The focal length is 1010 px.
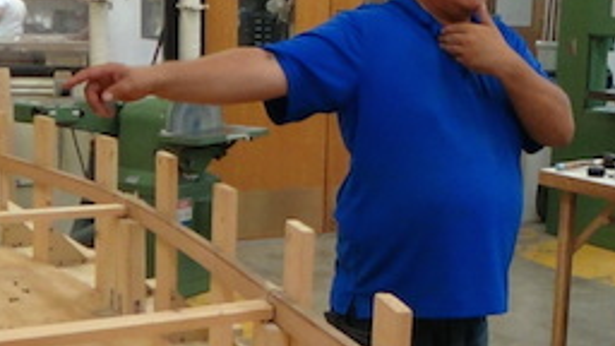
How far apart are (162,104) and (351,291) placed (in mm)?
2596

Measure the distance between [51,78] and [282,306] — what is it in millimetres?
4203

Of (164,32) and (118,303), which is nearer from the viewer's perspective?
(118,303)

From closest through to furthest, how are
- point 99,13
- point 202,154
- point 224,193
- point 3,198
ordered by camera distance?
point 224,193, point 3,198, point 202,154, point 99,13

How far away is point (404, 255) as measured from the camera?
1861 millimetres

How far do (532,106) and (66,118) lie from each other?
2.89m

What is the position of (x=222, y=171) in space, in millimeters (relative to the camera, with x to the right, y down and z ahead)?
(-531, -5, 6441)

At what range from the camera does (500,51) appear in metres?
1.81

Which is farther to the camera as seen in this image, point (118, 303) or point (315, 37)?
point (118, 303)

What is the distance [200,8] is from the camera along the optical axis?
593 centimetres

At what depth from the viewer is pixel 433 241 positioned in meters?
1.85

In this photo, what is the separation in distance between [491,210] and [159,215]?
85 centimetres

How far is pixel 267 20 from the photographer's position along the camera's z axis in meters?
6.47

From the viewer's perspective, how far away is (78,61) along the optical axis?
5.87 metres

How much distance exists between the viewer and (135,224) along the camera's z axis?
8.38ft

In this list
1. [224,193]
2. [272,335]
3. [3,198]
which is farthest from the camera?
[3,198]

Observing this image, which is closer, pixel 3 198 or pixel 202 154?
pixel 3 198

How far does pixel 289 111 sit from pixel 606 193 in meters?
2.33

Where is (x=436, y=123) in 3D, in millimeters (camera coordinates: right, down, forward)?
(237, -90, 1848)

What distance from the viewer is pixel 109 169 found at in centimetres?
280

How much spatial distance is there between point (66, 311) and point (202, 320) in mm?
963

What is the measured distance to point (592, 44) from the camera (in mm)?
6278

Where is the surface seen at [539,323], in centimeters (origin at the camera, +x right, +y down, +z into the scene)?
(117, 76, 501)
